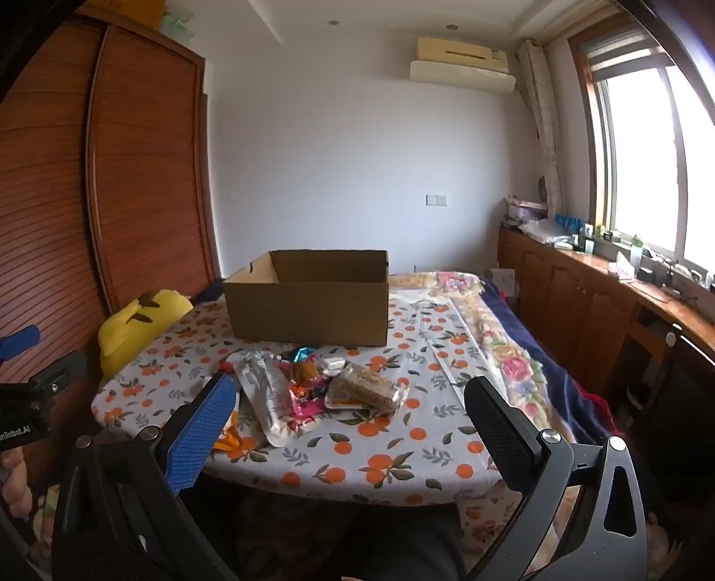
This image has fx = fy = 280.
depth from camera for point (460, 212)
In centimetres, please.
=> 209.2 cm
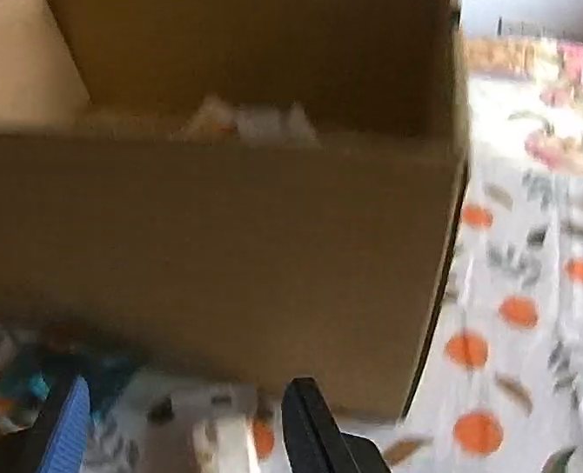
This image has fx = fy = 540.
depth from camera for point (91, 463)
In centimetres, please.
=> 18.7 cm
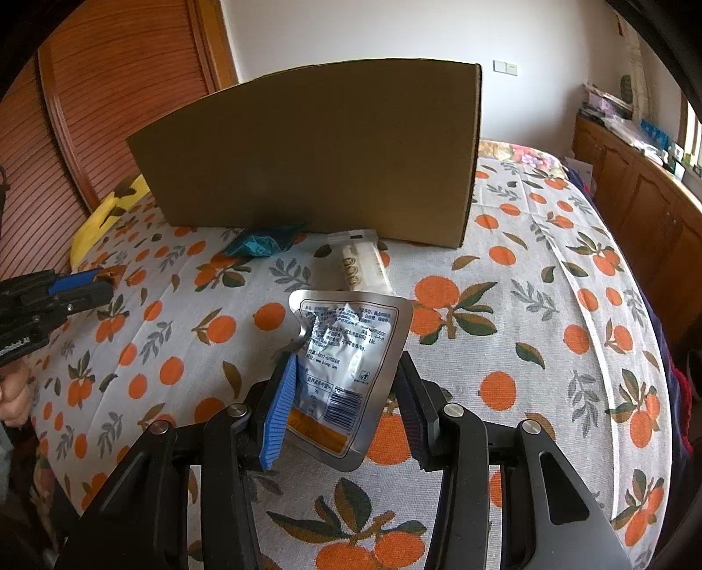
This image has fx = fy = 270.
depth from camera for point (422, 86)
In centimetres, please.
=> 10.1 cm
